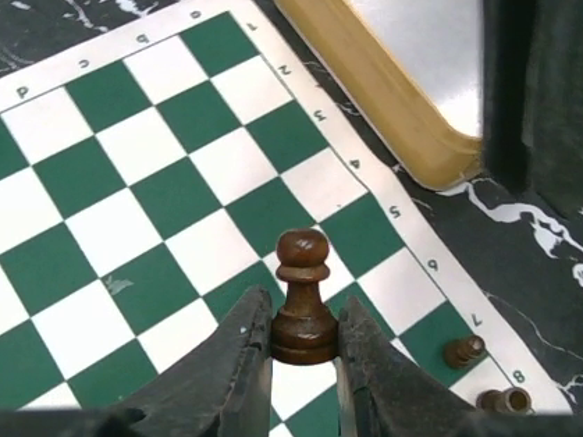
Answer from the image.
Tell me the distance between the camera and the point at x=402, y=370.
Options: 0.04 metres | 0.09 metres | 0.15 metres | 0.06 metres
0.09 metres
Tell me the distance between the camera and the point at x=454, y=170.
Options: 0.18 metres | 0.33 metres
0.33 metres
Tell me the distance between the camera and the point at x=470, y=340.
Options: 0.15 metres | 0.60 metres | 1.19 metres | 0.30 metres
0.30 metres
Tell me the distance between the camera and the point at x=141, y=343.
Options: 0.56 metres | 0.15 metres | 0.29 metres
0.29 metres
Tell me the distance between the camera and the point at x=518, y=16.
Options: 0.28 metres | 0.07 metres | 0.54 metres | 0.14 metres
0.14 metres
